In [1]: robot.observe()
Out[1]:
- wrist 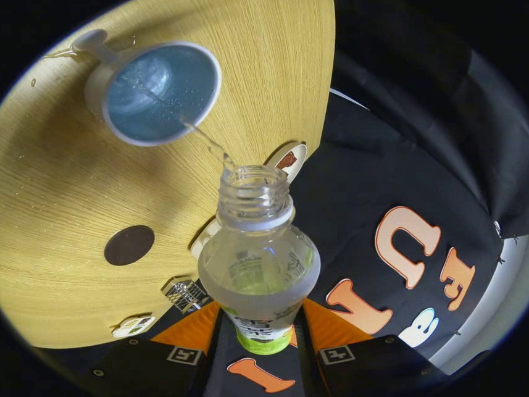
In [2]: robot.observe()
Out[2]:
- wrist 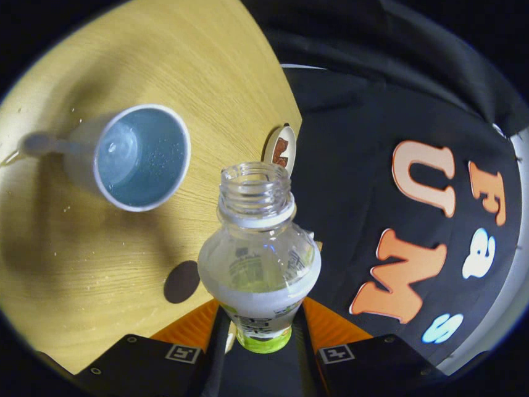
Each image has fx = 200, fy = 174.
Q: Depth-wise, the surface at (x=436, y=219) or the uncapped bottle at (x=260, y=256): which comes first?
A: uncapped bottle at (x=260, y=256)
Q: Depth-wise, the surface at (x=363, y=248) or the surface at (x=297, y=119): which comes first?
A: surface at (x=363, y=248)
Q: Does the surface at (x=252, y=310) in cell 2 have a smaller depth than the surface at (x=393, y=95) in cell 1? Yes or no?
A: yes
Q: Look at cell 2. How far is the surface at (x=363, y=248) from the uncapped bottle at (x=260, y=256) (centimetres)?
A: 60.7
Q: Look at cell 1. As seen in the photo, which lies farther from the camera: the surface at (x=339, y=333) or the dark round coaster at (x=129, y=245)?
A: dark round coaster at (x=129, y=245)
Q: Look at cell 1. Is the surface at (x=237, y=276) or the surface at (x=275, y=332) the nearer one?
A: surface at (x=237, y=276)
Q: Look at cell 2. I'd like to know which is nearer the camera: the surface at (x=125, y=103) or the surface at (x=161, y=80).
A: surface at (x=125, y=103)
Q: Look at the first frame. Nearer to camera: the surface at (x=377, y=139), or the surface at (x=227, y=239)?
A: surface at (x=227, y=239)
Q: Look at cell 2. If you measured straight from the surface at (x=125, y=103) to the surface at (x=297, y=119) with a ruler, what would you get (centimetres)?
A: 63.0
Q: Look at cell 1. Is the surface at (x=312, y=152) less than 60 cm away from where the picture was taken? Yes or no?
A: no
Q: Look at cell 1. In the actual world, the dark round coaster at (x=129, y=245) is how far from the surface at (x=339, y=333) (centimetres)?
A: 36.1
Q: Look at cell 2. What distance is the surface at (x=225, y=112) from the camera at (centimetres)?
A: 33.6
